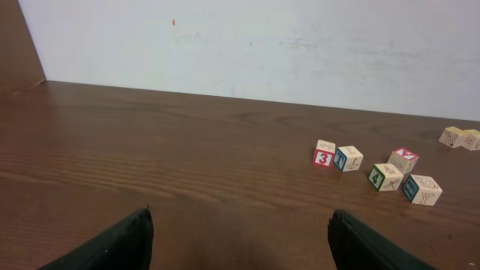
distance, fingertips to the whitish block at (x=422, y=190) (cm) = 34
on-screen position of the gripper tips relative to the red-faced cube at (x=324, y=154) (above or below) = below
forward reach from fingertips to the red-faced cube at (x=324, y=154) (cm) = 27
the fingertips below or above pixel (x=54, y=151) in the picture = below
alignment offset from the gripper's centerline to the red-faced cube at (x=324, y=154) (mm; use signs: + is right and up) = (132, -126)
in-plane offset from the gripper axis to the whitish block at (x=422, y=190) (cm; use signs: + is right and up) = (25, -14)
